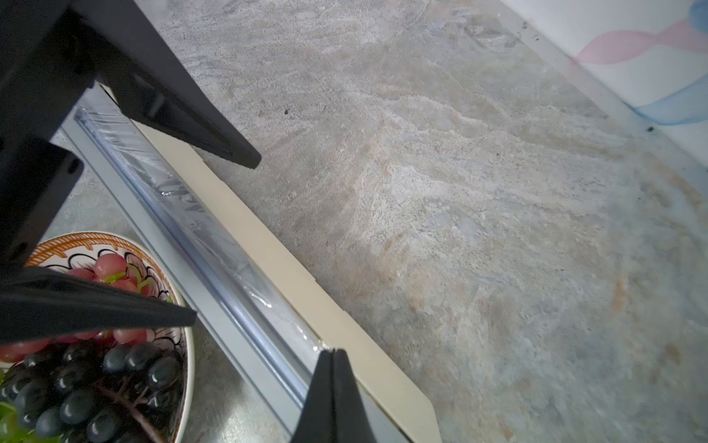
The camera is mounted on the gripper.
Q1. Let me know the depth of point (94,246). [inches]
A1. 7.9 in or so.

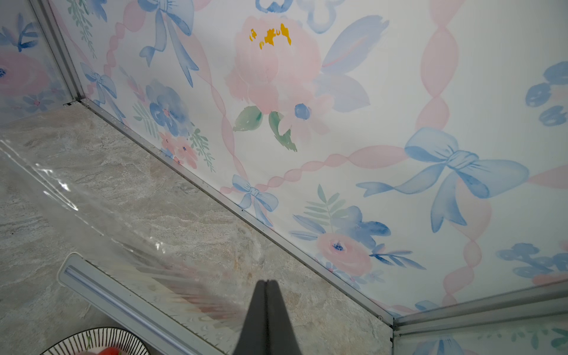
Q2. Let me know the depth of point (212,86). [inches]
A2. 16.6 in or so.

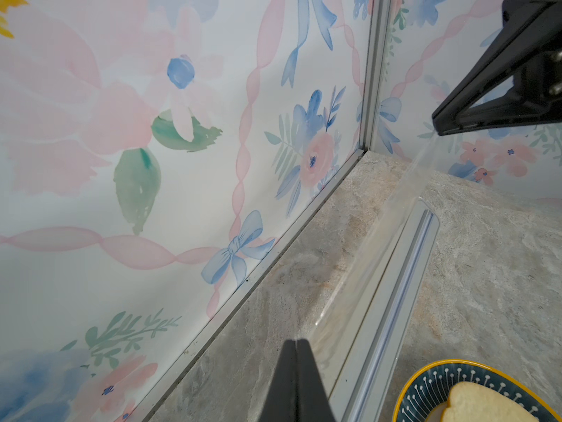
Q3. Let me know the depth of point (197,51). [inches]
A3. 10.5 in or so.

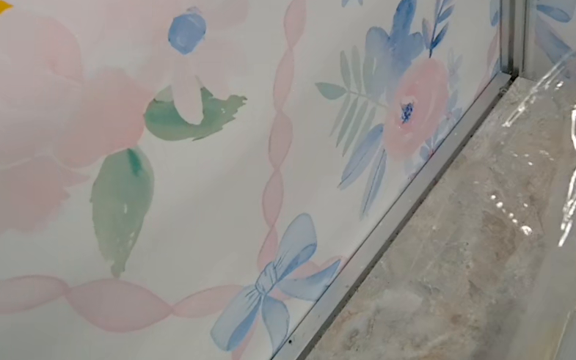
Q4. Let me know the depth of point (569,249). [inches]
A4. 20.3 in or so.

